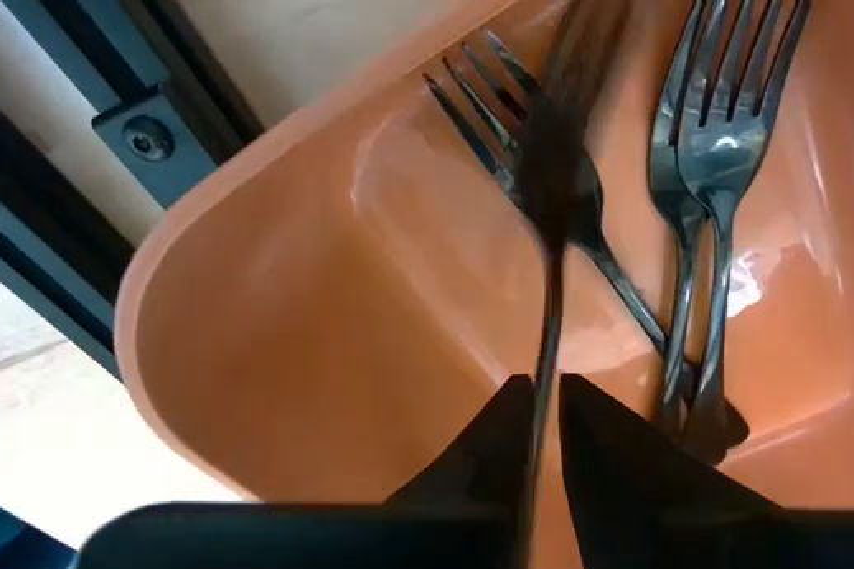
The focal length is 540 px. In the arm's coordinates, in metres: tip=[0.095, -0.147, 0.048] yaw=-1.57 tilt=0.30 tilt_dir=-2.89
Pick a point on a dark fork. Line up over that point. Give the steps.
Dark fork: at (541, 215)
Spot straight below the gripper: (511, 244)
Offset right in the picture ≈ 0.008 m
Offset up in the picture ≈ 0.010 m
Picture right, in the arm's axes = (cos(yaw), sin(yaw)) = (cos(-1.57), sin(-1.57)) = (0.001, -1.000)
Picture up, in the arm's axes = (-sin(yaw), cos(yaw)) = (1.000, 0.001)
Move = offset right * picture right + offset up * picture up = 0.008 * (0.001, -1.000) + 0.010 * (1.000, 0.001) = (0.010, -0.008) m
Target = tip + move = (0.095, -0.147) + (0.010, -0.008) = (0.105, -0.155) m
Length of the move = sqrt(0.010^2 + (-0.008)^2) = 0.013 m
Lined up to begin with (within 0.02 m)? 0.013 < 0.02, so yes
